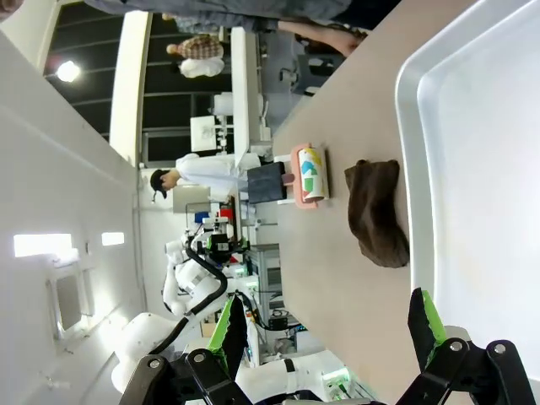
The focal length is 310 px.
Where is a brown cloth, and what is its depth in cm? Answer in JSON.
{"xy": [372, 181], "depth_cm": 41.4}
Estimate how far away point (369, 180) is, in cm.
42.6
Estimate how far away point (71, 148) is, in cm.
275.1
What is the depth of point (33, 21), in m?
3.360
